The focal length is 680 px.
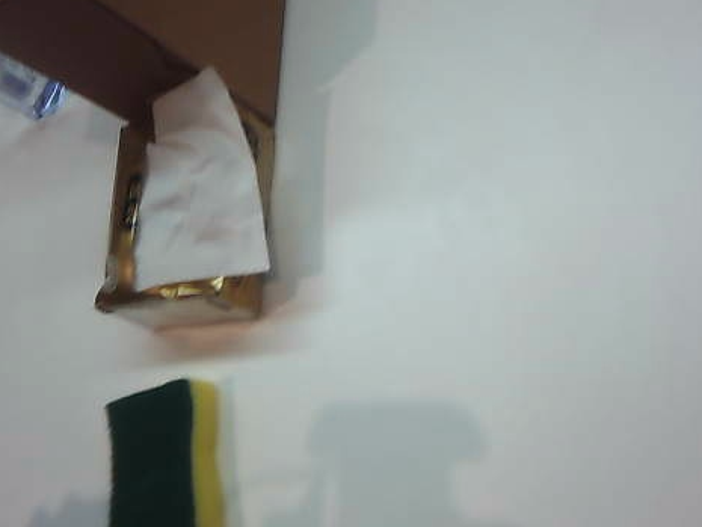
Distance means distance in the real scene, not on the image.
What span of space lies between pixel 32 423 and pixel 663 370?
1.484ft

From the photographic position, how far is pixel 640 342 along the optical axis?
1.034ft

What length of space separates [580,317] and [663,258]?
0.046m

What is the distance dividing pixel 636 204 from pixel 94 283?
397 mm

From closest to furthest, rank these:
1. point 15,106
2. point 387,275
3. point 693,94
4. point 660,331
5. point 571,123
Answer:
point 660,331, point 693,94, point 571,123, point 387,275, point 15,106

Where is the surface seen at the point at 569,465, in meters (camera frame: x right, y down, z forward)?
(0.101, 0.093, 0.315)

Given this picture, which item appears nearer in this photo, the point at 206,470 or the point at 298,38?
the point at 206,470

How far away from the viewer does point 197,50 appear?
0.422 metres

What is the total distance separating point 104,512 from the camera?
1.509ft

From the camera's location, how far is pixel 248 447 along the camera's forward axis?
413 millimetres

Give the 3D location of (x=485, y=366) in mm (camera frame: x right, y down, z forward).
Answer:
(69, 53, 351)

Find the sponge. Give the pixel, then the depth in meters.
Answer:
(166, 467), 0.405 meters

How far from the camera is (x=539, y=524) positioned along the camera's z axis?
0.313 m

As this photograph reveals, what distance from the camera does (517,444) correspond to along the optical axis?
0.330 metres

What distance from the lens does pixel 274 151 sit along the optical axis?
47.4 cm

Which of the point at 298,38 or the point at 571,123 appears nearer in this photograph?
the point at 571,123

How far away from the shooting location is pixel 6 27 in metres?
0.392

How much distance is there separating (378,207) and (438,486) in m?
0.166
